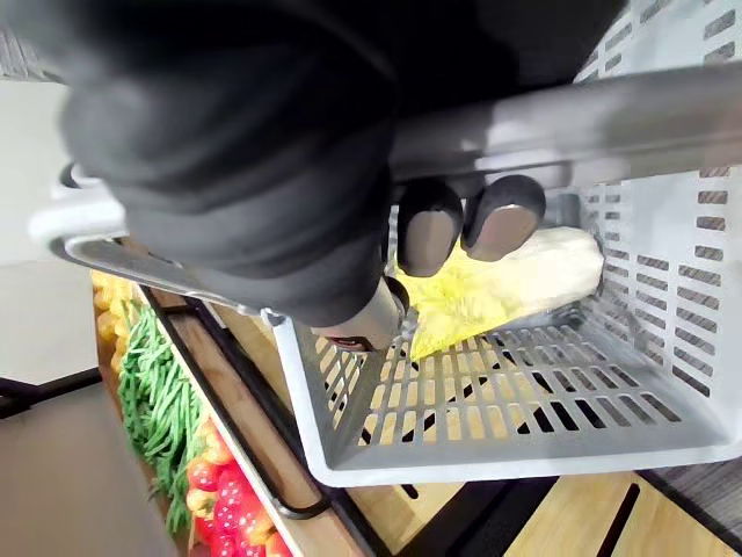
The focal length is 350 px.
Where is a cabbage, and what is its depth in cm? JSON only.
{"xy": [499, 284], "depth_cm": 34.0}
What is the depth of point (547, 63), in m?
0.07
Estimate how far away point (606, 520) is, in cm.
52.0
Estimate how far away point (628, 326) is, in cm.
31.0
